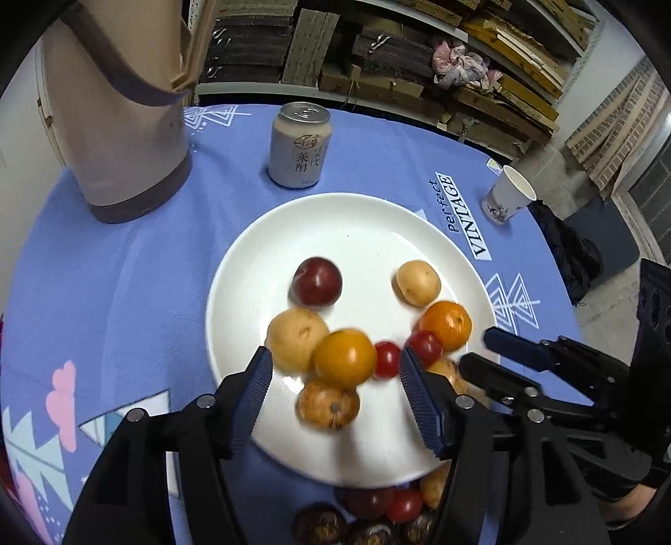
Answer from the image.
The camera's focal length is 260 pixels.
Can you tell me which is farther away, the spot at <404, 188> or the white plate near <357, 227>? the spot at <404, 188>
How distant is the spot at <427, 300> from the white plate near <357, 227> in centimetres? approx. 10.1 centimetres
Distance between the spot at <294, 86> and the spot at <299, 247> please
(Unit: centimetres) approx. 108.5 centimetres
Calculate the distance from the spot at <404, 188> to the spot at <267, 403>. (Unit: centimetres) approx. 31.1 centimetres
